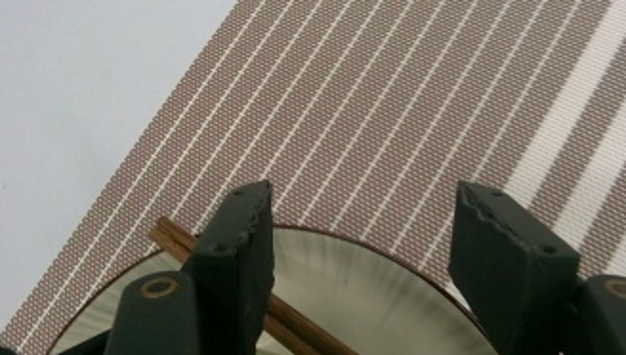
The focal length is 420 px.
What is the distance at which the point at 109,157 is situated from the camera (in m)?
0.200

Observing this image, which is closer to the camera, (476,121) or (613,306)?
(613,306)

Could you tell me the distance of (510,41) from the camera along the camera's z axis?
17.8 cm

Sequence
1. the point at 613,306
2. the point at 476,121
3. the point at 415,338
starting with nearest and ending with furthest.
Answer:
the point at 613,306 < the point at 415,338 < the point at 476,121

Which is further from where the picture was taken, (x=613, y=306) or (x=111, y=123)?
(x=111, y=123)

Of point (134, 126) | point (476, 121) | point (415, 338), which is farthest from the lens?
point (134, 126)

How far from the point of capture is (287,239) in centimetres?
14.4

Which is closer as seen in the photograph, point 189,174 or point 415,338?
point 415,338

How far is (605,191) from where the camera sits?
0.156 m

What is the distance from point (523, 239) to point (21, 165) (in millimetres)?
227

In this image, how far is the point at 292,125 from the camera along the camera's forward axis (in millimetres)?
186

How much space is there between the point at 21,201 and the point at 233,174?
4.22 inches

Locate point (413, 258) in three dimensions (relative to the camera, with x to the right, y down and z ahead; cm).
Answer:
(4.0, 3.2, 16.2)

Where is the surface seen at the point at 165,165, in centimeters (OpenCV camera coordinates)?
(-6.8, -0.6, 19.3)

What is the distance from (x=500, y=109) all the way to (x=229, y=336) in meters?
0.146

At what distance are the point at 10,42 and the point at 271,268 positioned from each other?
22.5cm

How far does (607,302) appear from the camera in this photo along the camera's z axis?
2.41 inches

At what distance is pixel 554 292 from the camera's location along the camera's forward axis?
0.225ft

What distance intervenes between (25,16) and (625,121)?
297mm

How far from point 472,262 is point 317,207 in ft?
0.307

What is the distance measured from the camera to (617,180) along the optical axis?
0.512 feet

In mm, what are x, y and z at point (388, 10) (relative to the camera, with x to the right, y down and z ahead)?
(35, -77, 192)

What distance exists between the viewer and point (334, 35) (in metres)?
0.194
